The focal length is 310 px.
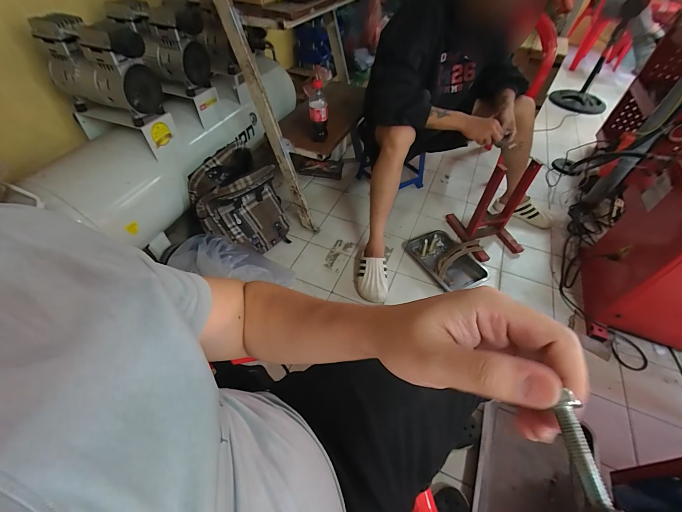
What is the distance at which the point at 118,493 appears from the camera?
0.15 m

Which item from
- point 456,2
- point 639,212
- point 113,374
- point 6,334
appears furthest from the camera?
point 639,212

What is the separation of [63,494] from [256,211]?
108.9 centimetres

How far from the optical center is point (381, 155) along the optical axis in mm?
972

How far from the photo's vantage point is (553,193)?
153.3 cm

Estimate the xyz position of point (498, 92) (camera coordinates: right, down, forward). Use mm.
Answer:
(567, -586, 1100)

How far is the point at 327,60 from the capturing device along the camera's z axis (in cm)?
183.6

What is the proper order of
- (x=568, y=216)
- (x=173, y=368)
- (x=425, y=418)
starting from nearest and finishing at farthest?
(x=173, y=368) < (x=425, y=418) < (x=568, y=216)

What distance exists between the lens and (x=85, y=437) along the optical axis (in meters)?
0.15

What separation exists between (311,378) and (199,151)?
2.951 feet

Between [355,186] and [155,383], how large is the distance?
1426mm

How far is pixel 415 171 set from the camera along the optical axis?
5.445 feet

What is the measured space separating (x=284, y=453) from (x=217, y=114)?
43.86 inches

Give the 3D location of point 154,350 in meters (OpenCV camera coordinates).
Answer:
(-0.122, 0.062, 0.201)

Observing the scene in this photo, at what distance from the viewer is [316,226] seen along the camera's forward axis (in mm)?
1345

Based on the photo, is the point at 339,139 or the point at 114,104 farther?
the point at 339,139

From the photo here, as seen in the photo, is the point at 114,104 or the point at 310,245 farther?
the point at 310,245

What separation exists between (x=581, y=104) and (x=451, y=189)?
1303mm

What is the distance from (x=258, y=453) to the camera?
0.28 meters

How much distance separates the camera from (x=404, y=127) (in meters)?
0.93

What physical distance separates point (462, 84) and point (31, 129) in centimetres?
128.6

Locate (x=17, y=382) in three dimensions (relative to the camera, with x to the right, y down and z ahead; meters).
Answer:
(-0.151, 0.059, 0.143)

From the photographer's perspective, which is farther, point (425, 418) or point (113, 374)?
point (425, 418)
